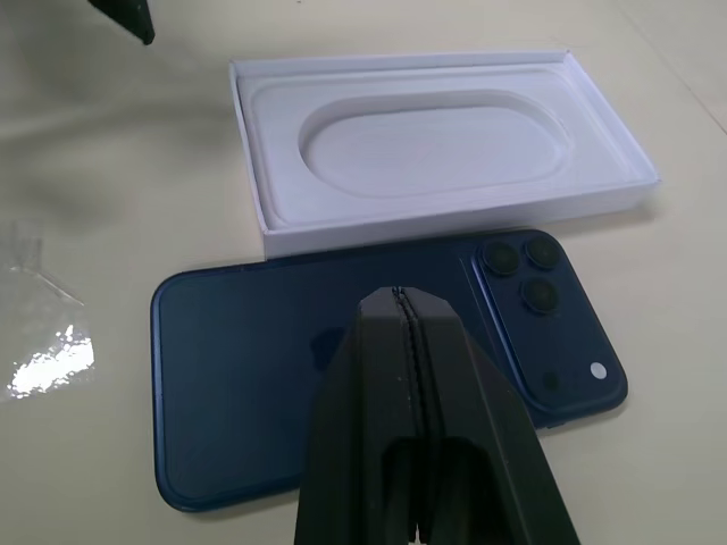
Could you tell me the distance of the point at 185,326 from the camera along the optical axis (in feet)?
0.47

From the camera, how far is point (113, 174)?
17.6 cm

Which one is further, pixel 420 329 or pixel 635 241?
pixel 635 241

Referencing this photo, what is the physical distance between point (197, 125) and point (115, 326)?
3.72 inches

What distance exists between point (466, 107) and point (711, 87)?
154 millimetres

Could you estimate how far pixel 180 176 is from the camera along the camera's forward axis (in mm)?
180

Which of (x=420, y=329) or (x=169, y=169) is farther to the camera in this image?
(x=169, y=169)

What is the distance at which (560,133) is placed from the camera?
21.3 cm

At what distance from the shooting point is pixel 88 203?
0.554 ft

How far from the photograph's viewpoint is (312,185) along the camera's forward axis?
178 mm

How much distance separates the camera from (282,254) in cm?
16.4

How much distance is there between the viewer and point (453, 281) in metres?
0.17

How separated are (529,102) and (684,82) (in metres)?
0.11

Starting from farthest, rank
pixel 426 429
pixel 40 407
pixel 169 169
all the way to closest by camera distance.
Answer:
1. pixel 169 169
2. pixel 40 407
3. pixel 426 429

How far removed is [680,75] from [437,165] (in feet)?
0.57

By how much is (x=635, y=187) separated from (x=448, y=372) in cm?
17.1

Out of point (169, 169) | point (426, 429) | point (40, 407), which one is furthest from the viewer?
point (169, 169)

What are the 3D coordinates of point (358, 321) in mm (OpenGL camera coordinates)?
(0, -8, -76)

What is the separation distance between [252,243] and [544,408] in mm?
116

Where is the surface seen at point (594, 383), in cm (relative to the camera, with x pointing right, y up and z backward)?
(8.0, -3.7, -15.0)

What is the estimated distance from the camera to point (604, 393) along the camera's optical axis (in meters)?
0.15

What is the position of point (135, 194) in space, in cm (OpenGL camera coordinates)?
(-8.6, 3.0, -17.3)
